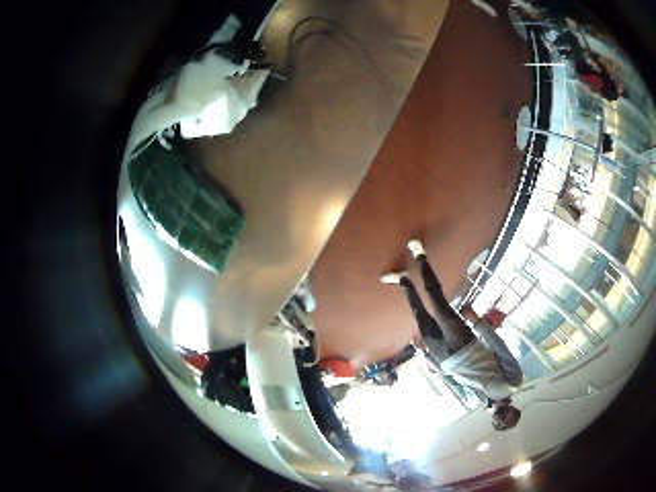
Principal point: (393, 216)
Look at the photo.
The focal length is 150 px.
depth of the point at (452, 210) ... 1.44 meters
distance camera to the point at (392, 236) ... 1.22 meters
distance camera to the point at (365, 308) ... 1.55 meters
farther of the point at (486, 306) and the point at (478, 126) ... the point at (486, 306)
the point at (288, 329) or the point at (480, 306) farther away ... the point at (480, 306)
